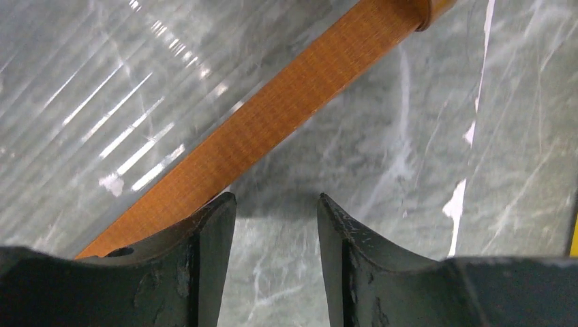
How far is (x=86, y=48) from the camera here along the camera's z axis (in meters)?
0.13

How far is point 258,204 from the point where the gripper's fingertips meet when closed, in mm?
11

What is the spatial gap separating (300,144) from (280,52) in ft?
0.14

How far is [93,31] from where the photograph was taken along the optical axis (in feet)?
0.42

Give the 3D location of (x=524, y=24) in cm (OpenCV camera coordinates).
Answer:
(10.3, -6.1, 12.7)

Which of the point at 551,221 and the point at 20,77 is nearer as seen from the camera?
the point at 20,77

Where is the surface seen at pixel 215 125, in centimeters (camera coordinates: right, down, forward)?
(-3.5, -1.9, 14.2)

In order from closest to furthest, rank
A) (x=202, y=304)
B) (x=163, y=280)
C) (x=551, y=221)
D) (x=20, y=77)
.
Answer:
(x=163, y=280) → (x=202, y=304) → (x=20, y=77) → (x=551, y=221)

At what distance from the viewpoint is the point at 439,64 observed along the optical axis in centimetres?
13.3

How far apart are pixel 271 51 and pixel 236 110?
3.1 cm

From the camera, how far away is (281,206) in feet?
0.51

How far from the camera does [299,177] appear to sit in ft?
0.49

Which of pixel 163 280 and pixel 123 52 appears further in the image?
pixel 123 52

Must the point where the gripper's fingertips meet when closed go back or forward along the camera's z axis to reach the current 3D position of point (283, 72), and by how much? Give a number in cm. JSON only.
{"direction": "back", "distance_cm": 2.5}

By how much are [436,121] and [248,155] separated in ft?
0.30

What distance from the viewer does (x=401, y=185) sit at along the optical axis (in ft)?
0.49

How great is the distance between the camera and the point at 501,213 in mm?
154

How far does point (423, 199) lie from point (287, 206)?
70mm

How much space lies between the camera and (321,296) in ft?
0.56

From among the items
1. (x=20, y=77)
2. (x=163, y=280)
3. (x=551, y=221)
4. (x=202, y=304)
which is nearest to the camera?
(x=163, y=280)

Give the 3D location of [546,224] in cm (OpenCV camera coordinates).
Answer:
(13.8, 3.2, 15.5)

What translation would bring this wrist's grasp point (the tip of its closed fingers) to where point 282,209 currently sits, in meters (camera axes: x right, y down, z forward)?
(0.003, 0.006, 0.005)

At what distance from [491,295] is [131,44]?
15.2cm

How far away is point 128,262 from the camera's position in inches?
2.49

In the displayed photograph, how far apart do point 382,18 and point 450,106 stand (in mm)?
55

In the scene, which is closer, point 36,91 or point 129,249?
point 129,249

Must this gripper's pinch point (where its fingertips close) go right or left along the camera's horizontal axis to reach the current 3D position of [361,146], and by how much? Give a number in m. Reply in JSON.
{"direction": "right", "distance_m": 0.042}
